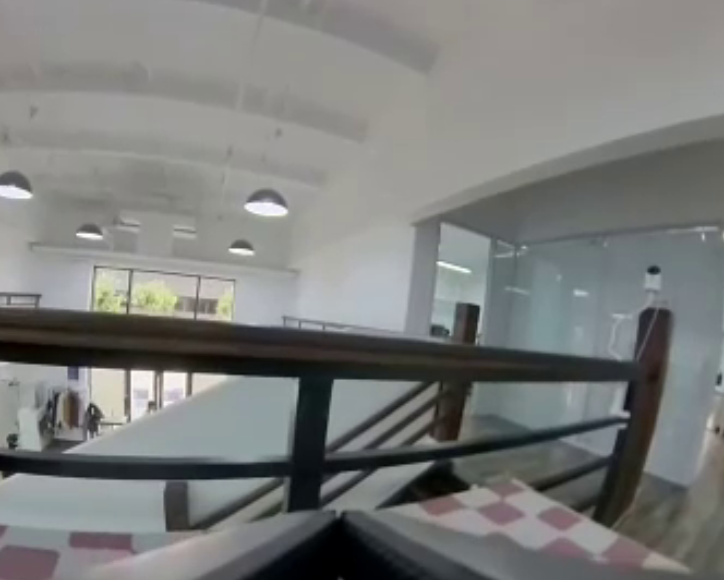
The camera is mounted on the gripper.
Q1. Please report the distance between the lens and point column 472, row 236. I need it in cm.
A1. About 416.7 cm

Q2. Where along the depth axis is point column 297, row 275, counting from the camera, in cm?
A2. About 537.3 cm

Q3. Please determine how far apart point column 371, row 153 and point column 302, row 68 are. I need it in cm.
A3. About 129.4 cm

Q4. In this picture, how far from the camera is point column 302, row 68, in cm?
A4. About 310.0 cm

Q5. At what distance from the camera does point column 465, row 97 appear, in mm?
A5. About 2595 mm

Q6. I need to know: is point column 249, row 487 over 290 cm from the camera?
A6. No

